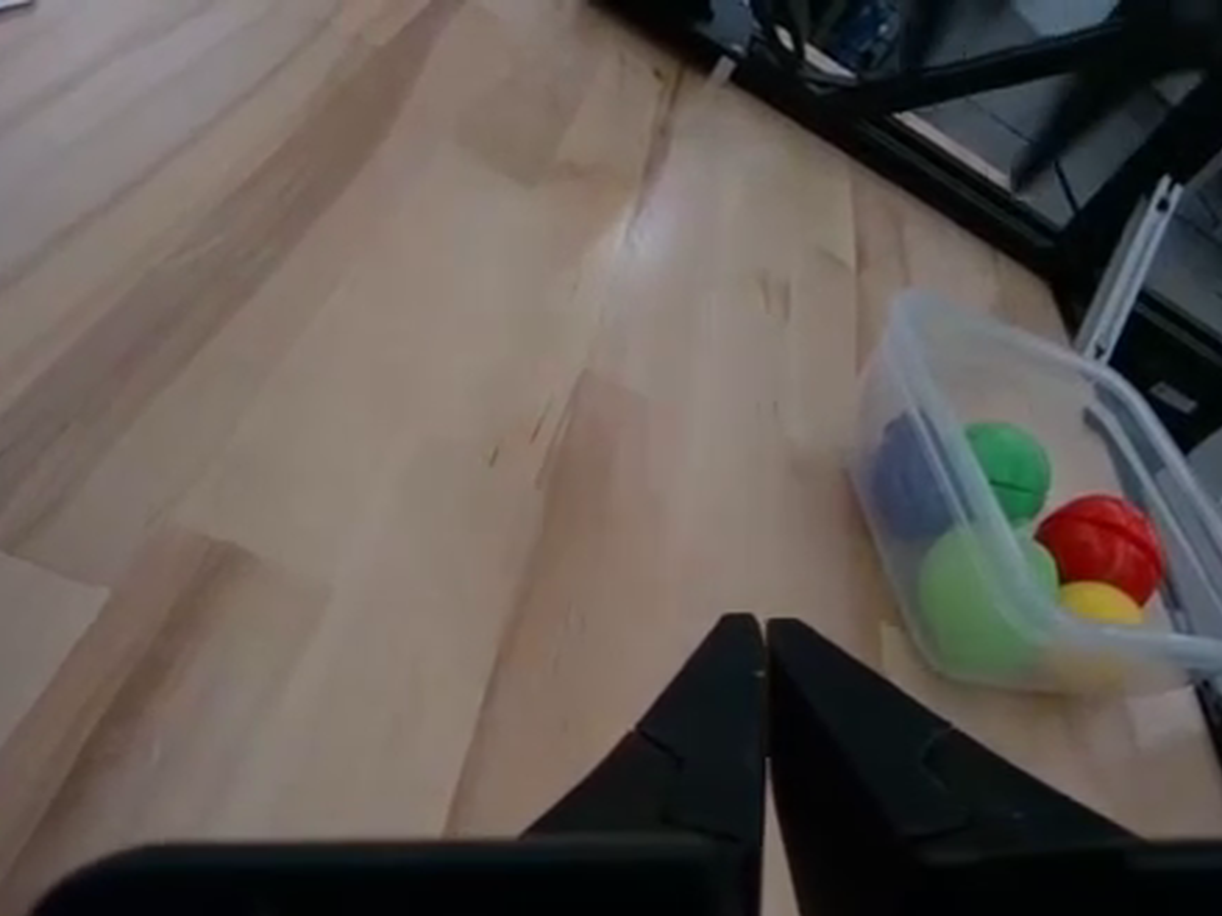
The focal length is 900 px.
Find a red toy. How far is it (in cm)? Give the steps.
Position in the image: (1100, 538)
Edges: (1041, 523), (1161, 562)
Apparent span = sqrt((1161 - 1041)^2 + (562 - 523)^2) = 126 px
True span: about 5.2 cm
Depth = focal length * true span / apparent span = 900 * 5.2 / 126 = 37.1 cm
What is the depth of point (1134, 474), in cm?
48.0
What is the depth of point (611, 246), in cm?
42.0
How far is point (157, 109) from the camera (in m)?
0.320
